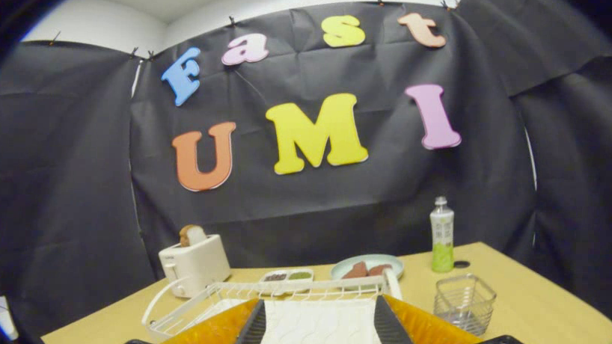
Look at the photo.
Prompt: distance camera the surface at (346, 100)
[centimetres] Leave out the unit.
Response: 91.3

Prompt: Point to the white toaster.
Response: (194, 262)

Prompt: Find the white dish rack and give the pixel.
Response: (298, 328)

Prompt: Along the viewing direction, how far away is the surface at (236, 137), in centimetres? Leave out the unit.
Response: 95.9

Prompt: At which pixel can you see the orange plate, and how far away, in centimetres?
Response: can't see any orange plate

Prompt: How far back from the lens is the green bottle, in centimetres? Leave out the unit.
Response: 49.3

